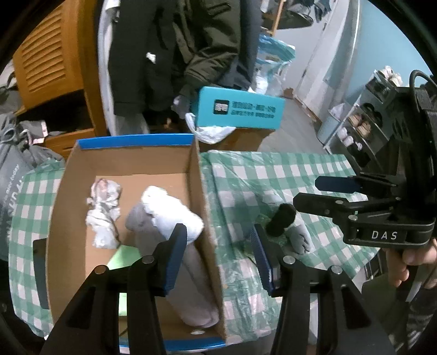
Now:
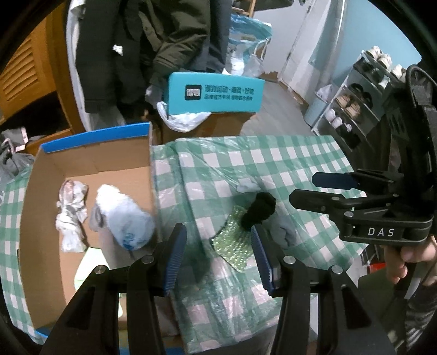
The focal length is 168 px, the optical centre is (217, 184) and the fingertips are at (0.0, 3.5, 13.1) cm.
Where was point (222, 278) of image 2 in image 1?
[248, 277]
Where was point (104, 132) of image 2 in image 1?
[148, 137]
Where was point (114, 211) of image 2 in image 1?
[161, 212]
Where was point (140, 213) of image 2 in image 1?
[189, 215]
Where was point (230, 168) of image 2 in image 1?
[256, 180]
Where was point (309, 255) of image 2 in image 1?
[321, 261]
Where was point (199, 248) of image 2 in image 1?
[230, 249]
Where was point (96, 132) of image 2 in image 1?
[140, 136]
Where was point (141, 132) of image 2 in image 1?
[185, 141]
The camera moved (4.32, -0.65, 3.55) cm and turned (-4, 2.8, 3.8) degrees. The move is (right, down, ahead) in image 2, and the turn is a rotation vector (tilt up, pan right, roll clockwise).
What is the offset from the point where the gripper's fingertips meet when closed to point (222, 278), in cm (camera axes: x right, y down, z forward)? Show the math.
Same point in image 1: (248, 277)
Lens distortion: too large to triangulate
Depth by eye ≈ 22.8 cm
Right of the camera ≈ 0.7 cm
Down from the camera ≈ 14.4 cm
From the fingertips = (right, down, depth) - fingertips = (0.7, 14.4, 22.8) - (0.0, 3.5, 13.1) = (0.7, 10.9, 9.7) cm
Would the fingertips close on that exact spot? no
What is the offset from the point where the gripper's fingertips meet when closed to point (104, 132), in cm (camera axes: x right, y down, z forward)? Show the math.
Same point in image 1: (148, 137)
Lens distortion: too large to triangulate
Depth by eye ≈ 20.4 cm
Right of the camera ≈ -17.3 cm
Down from the camera ≈ -7.9 cm
From the fingertips = (right, down, depth) - fingertips = (-17.3, -7.9, 20.4) - (0.0, 3.5, 13.1) = (-17.3, -11.4, 7.3) cm
Would the fingertips close on that exact spot? no
